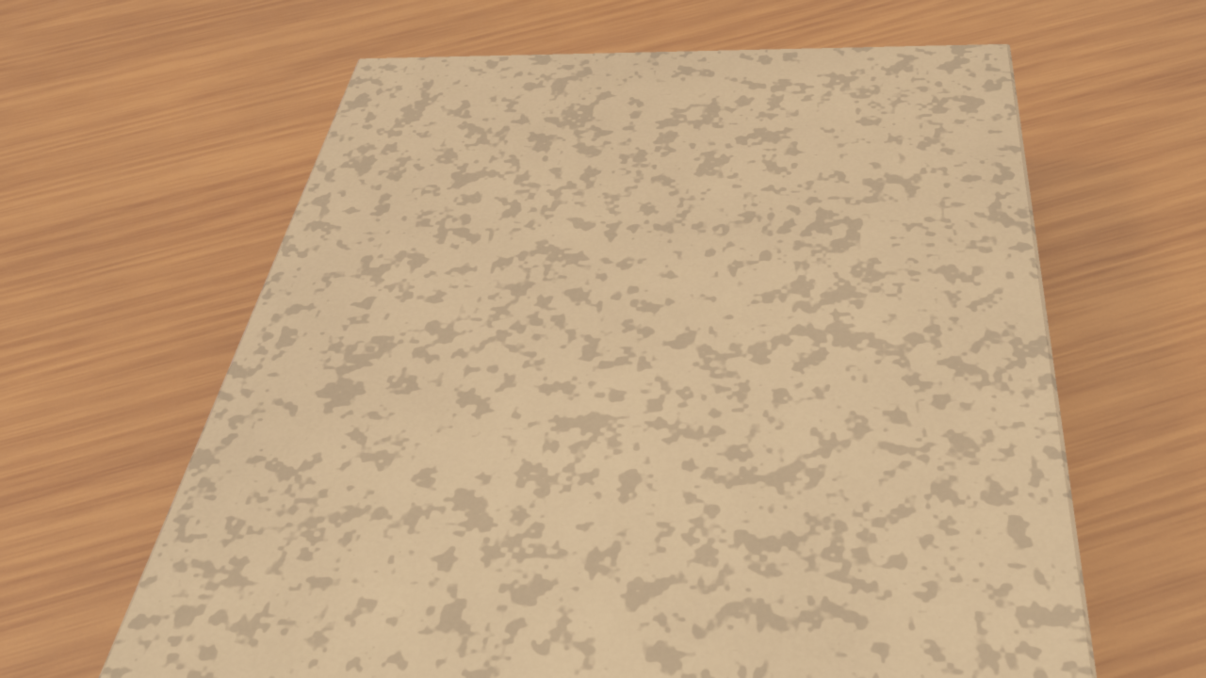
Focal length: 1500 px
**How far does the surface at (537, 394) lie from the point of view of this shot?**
25.1 centimetres

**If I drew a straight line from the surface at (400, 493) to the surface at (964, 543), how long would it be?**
8.7 centimetres

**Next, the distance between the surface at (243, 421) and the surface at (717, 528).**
8.4 centimetres

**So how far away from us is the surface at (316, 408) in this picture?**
25.4 centimetres

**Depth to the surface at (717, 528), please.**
22.7 centimetres

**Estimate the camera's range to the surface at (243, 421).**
25.4 centimetres

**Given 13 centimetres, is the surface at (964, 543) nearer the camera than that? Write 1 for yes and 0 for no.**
0

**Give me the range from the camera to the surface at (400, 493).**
23.8 centimetres

